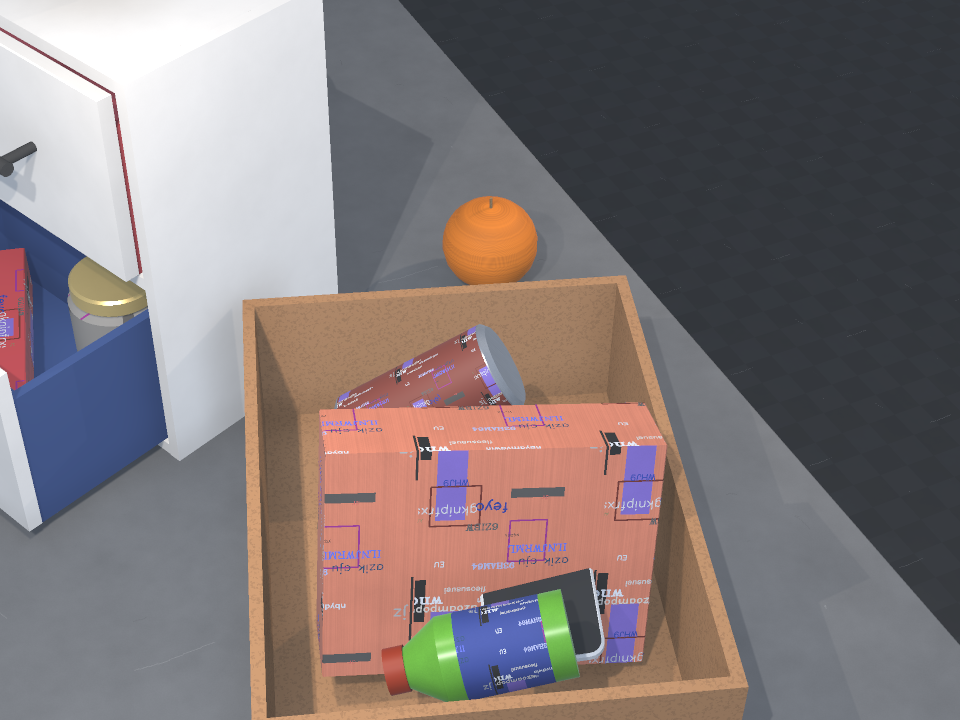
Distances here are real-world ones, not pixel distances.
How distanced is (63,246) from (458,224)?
13.16 inches

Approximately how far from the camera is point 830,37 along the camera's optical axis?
9.847 feet

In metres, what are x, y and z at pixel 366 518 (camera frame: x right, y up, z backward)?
(-0.073, -0.102, -1.053)

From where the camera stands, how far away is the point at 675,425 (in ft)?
4.40

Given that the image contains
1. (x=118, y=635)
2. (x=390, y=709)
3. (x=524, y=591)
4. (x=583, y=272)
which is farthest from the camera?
(x=583, y=272)

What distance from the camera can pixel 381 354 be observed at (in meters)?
1.31

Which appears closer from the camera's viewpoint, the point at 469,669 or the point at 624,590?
the point at 469,669

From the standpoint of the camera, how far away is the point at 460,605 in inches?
43.03

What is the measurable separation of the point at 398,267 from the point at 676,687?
59.8 cm

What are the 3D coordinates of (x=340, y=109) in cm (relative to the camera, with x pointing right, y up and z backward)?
(-14.3, 25.6, -167.8)

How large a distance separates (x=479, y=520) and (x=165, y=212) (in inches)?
12.45

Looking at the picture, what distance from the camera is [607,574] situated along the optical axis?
1.10m

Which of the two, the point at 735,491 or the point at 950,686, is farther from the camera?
the point at 735,491

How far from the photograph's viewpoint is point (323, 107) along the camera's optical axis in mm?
1236

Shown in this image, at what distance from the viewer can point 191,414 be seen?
4.215ft

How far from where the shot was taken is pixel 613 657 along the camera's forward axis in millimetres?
1131

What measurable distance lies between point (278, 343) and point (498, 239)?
0.23 meters
